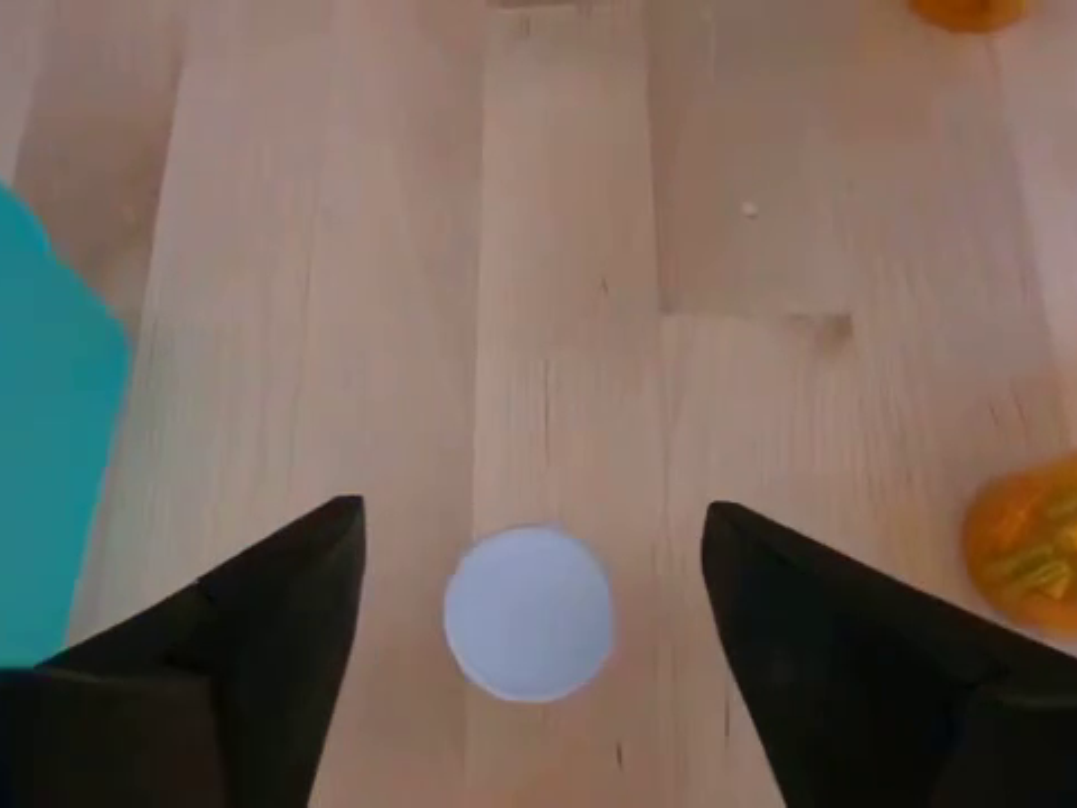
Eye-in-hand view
Operator: With the white cap at pixel (526, 595) as the goal, is the required motion of the bottle at pixel (1075, 519) to the left or to the right in the image?
Robot: Left
Operator: Is the width of the white cap at pixel (526, 595) over 6 centimetres?
Robot: Nope
